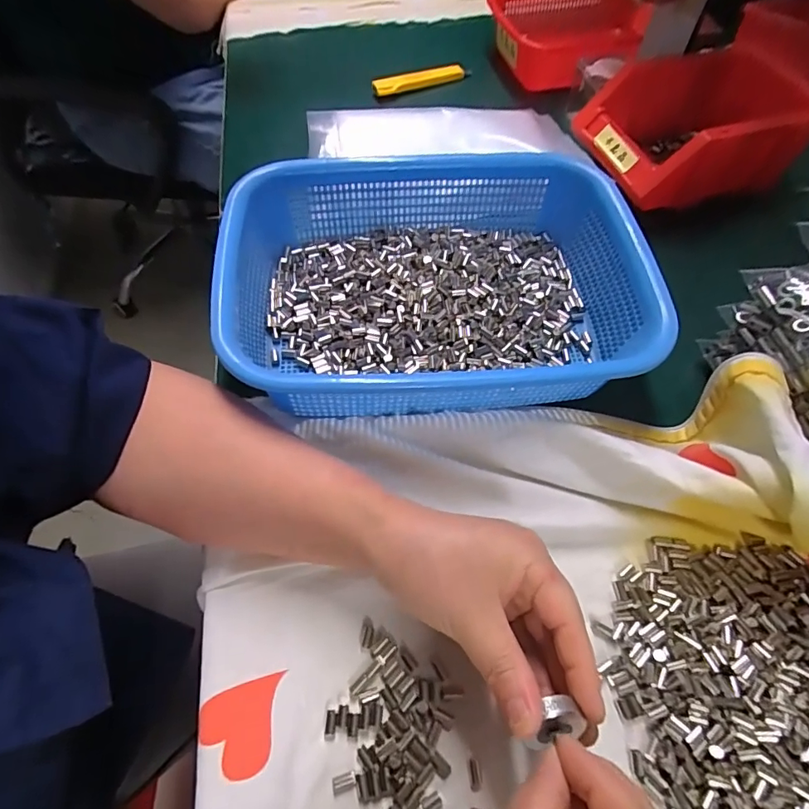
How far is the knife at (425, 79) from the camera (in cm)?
55.7
